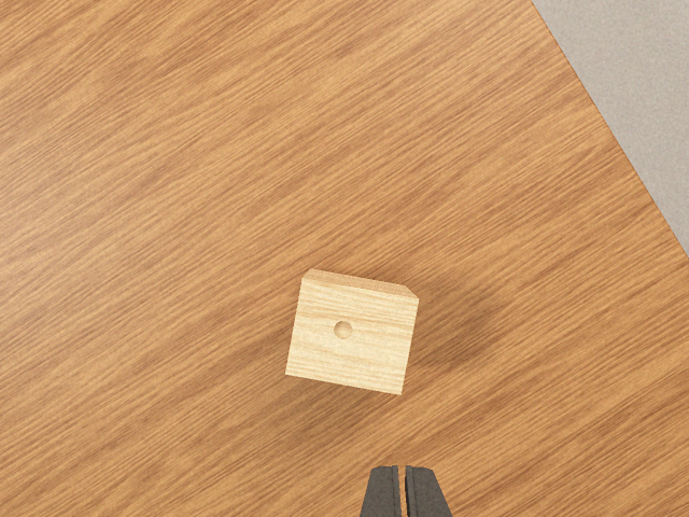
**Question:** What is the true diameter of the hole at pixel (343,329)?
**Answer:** 1.0 centimeters

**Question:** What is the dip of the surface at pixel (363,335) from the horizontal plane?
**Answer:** 0°

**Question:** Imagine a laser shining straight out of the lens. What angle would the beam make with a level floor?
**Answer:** 87°

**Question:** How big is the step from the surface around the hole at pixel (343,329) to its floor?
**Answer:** 0.4 centimeters

